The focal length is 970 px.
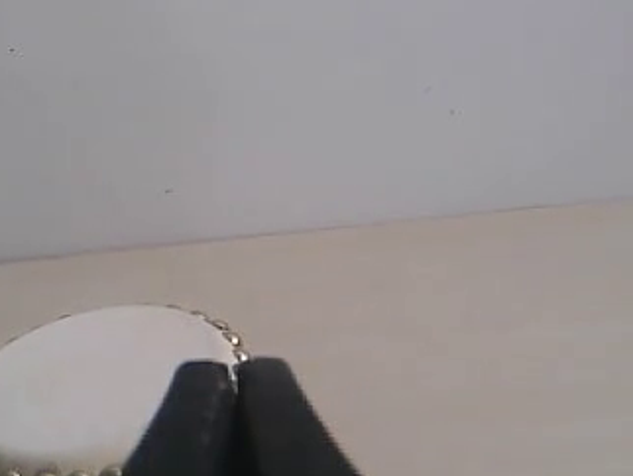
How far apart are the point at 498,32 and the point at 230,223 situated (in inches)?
9.05

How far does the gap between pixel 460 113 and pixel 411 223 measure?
8.8cm

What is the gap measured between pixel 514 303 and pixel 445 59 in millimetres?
172

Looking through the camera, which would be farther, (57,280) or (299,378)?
(57,280)

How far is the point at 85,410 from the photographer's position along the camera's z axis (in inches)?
13.37

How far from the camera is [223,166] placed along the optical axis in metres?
0.687

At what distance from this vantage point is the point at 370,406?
0.513 m

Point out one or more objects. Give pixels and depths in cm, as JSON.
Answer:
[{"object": "red drum", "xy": [61, 439], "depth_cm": 32.6}]

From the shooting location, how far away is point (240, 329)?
1.951 feet

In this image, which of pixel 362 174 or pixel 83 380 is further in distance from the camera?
pixel 362 174

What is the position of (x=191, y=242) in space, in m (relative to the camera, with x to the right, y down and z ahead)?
(-0.092, 0.004, 0.715)

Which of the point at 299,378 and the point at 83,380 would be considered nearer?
the point at 83,380

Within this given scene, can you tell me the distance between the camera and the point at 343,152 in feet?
2.247

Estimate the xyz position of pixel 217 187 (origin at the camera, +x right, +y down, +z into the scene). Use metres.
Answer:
(-0.072, -0.036, 0.695)

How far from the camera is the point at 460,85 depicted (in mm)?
664

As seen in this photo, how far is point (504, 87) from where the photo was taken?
0.666m

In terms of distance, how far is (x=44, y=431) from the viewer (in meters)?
0.332

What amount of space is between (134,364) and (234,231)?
35.4cm
